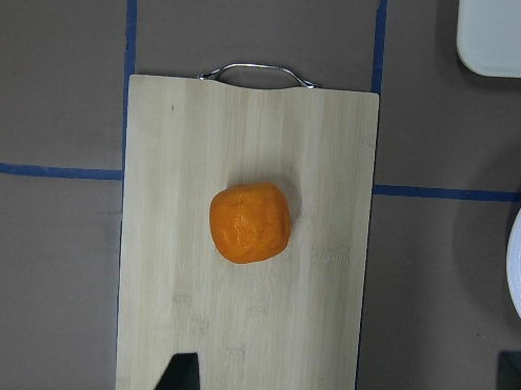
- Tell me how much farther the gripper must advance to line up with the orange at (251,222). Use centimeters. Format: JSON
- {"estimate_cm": 25.5}
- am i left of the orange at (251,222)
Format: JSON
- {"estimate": false}
